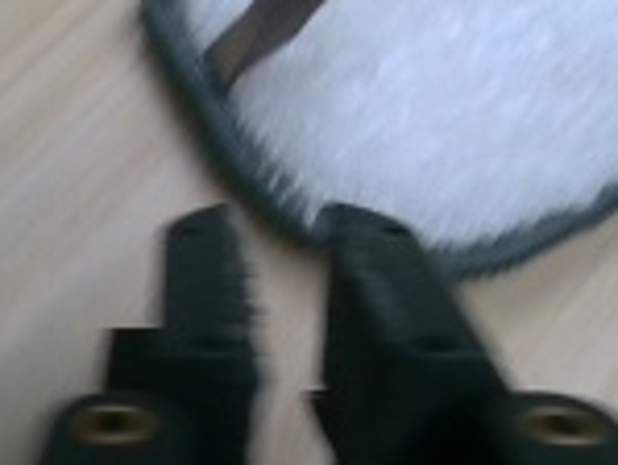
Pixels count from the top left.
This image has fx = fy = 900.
3D dist the point at <159, 76> to the point at <197, 163> = 0.020 m
measured depth of the point at <159, 76> = 0.167 m
larger camera distance the point at <109, 60> or the point at <396, 396> = the point at <109, 60>
